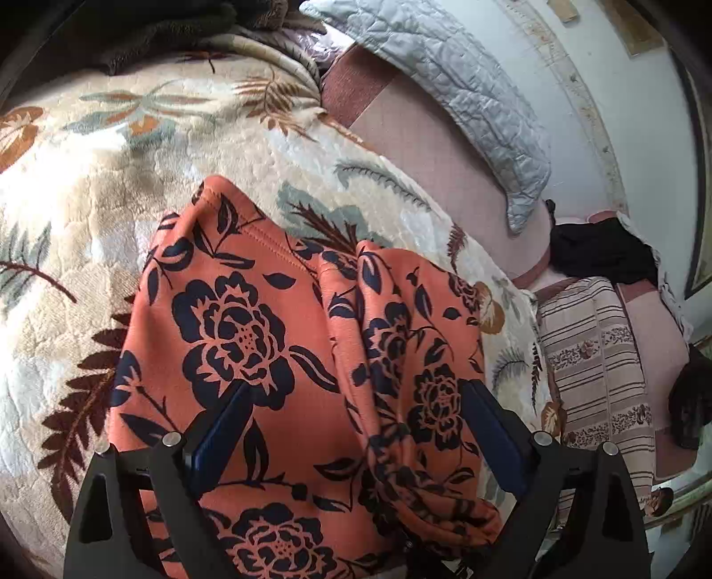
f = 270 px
[request] How much larger is the depth of the spot at (283, 115) than that of the stitched hem seen at (271, 240)?
[reply] 4.6 inches.
[request] How far is the spot at (235, 303) from where the picture was taken?
[reply] 5.6 inches.
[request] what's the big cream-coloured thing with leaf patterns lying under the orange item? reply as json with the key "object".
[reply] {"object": "blanket"}
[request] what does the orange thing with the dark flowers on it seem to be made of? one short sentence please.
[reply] it seems to be made of soft fabric.
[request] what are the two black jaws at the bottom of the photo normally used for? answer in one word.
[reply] gripping
[request] Find the distance between the spot at (202, 262) and the camera.
[reply] 5.2 inches.
[request] Work out whether the grey quilted pillow seen at (450, 89) or the spot at (527, 277) is the more distant one.
[reply] The spot at (527, 277).
